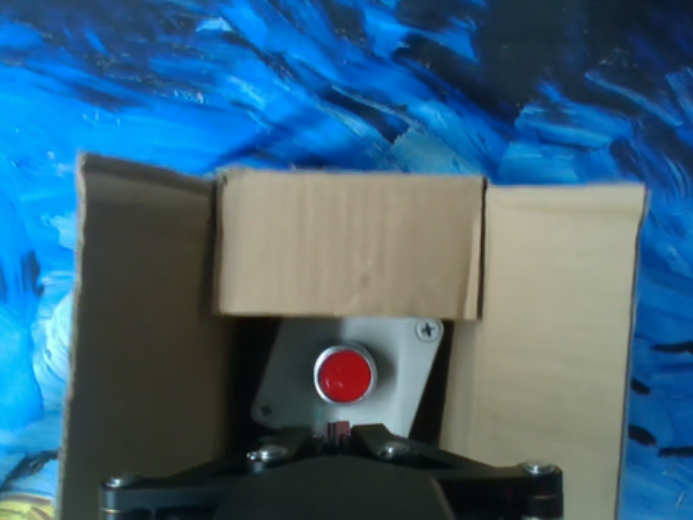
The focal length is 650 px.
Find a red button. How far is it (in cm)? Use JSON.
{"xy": [344, 376], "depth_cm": 28.8}
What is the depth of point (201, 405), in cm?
26.4
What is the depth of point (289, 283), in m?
0.25
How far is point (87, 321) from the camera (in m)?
0.21
